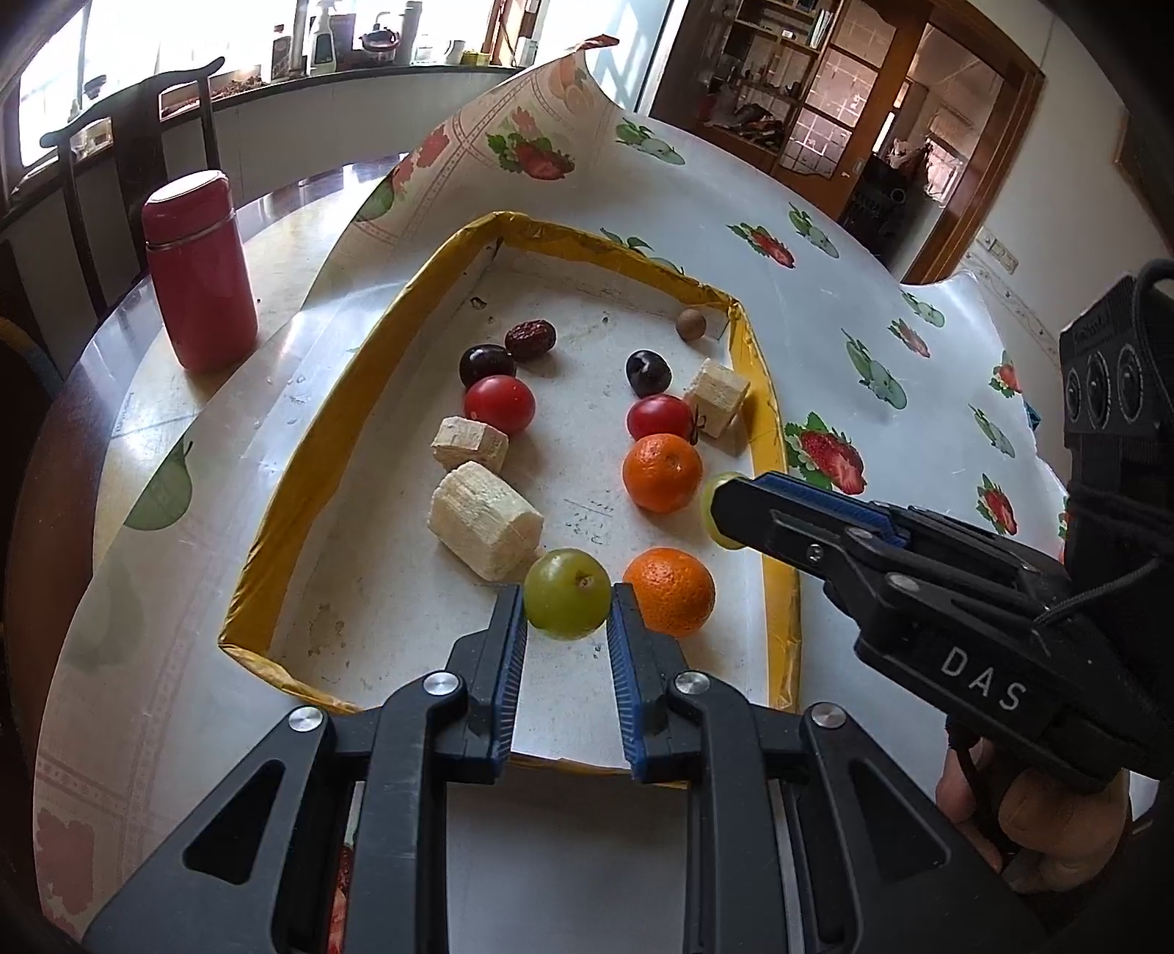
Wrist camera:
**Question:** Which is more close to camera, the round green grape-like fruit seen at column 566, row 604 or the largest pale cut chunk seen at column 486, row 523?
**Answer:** The round green grape-like fruit.

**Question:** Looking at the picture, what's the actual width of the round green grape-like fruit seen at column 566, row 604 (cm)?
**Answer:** 2 cm.

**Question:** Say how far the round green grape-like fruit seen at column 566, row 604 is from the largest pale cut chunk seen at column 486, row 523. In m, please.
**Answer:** 0.06 m.

